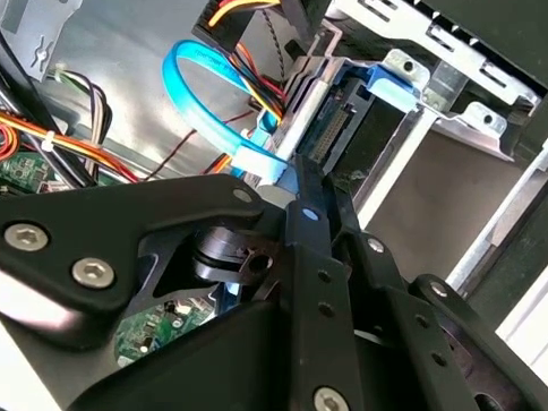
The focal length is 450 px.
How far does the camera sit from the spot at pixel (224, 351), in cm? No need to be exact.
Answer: That's 7 cm.
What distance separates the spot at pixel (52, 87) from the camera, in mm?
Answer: The camera is 289 mm from the spot at pixel (52, 87).
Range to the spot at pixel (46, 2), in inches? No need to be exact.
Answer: 9 in from the camera.
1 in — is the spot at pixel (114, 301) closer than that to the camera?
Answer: Nope
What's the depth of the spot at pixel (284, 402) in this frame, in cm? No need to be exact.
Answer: 6 cm or so.
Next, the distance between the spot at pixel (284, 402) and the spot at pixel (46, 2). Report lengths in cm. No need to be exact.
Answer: Close to 24 cm.
